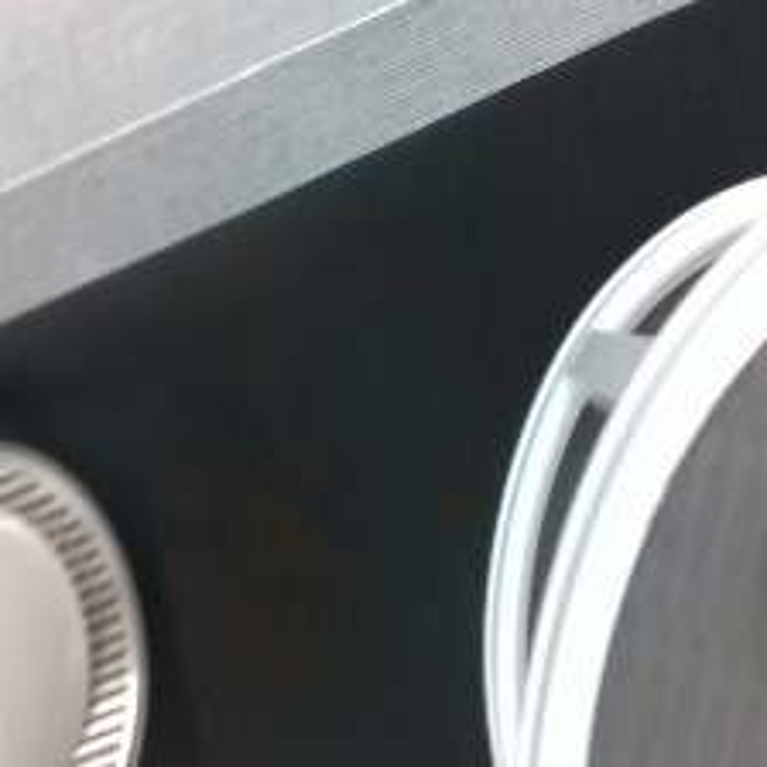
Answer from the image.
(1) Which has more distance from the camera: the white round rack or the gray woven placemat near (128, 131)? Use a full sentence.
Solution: Looking at the gray woven placemat near (128, 131) and the white round rack, the one further back is the gray woven placemat.
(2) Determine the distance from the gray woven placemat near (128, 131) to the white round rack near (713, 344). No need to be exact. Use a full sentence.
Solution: The gray woven placemat near (128, 131) and the white round rack near (713, 344) are 30cm apart.
